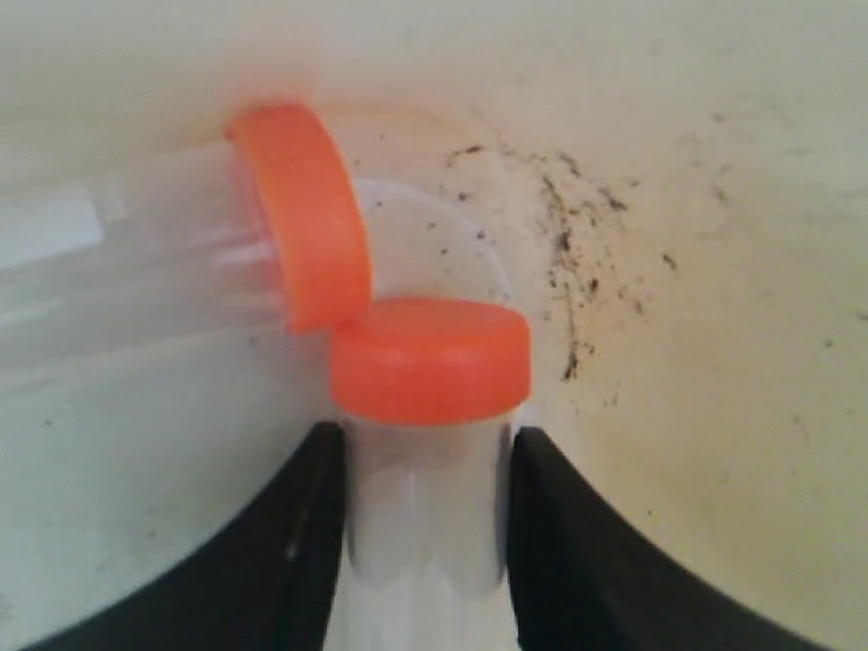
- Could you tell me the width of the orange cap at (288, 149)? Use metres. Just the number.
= 0.013
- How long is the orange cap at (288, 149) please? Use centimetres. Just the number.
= 3.3
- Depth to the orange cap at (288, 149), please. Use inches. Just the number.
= 3.7
